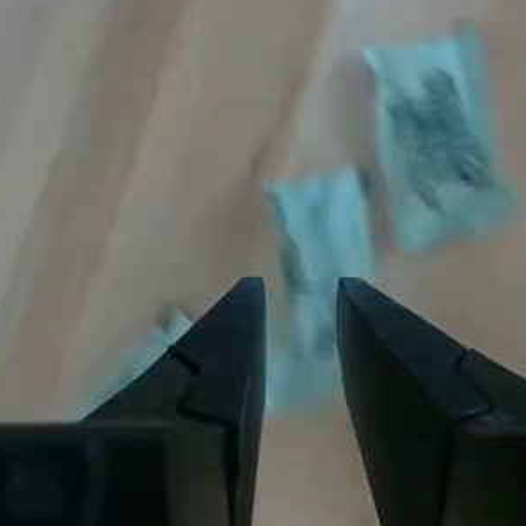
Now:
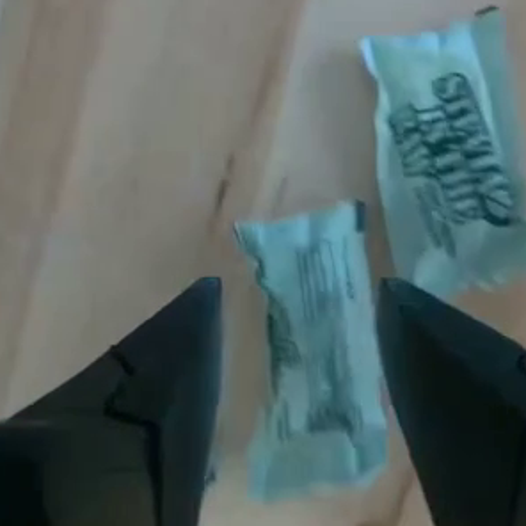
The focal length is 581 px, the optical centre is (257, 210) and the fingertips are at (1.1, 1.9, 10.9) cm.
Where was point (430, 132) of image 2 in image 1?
[421, 115]
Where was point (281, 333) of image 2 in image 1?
[296, 269]
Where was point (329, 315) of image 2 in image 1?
[333, 255]
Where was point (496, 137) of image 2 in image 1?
[472, 117]
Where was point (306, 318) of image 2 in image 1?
[315, 257]
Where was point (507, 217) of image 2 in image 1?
[481, 180]
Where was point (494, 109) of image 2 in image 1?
[472, 98]
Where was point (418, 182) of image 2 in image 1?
[410, 153]
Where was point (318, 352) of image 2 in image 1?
[325, 286]
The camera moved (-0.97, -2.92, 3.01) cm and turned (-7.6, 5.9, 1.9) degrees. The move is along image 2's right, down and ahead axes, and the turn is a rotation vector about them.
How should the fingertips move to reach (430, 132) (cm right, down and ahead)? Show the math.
Match in image 1: (421, 115)
Lens distortion: small
Without the rotation = (421, 115) rotated by (7.6, -5.9, -1.9) degrees = (358, 32)
Shift in y = 32 - 132 = -100 px
Pixels from centre = 32 - 210 = -178 px
Depth = (focal length × move down - pixels from centre × move ahead) / shift = (581 × (-2.92) - (-178) × 3.01) / (-100) = (-1696.52 - (-535.78)) / (-100) = -1160.74 / (-100) = 11.6 cm
Right of the camera = (x - centre x) × depth / focal length = (430 - 257) × 11.6 / 581 = 3.5 cm
Down from the camera = (y - centre y) × depth / focal length = (132 - 210) × 11.6 / 581 = -1.6 cm
From the fingertips = (right, down, depth) - fingertips = (3.5, -1.6, 11.6) - (1.1, 1.9, 10.9) = (2.4, -3.5, 0.7) cm
Between the fingers? no
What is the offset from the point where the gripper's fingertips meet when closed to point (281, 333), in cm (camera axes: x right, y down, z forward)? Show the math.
Match in image 1: (296, 269)
Lens distortion: small
Without the rotation = (296, 269) rotated by (7.6, -5.9, -1.9) degrees = (237, 191)
Shift in y = 191 - 333 = -142 px
Pixels from centre = 191 - 210 = -19 px
Depth = (focal length × move down - pixels from centre × move ahead) / shift = (581 × (-2.92) - (-19) × 3.01) / (-142) = (-1696.52 - (-57.19)) / (-142) = -1639.33 / (-142) = 11.5 cm
Right of the camera = (x - centre x) × depth / focal length = (281 - 257) × 11.5 / 581 = 0.5 cm
Down from the camera = (y - centre y) × depth / focal length = (333 - 210) × 11.5 / 581 = 2.4 cm
From the fingertips = (right, down, depth) - fingertips = (0.5, 2.4, 11.5) - (1.1, 1.9, 10.9) = (-0.6, 0.5, 0.6) cm
Between the fingers? yes
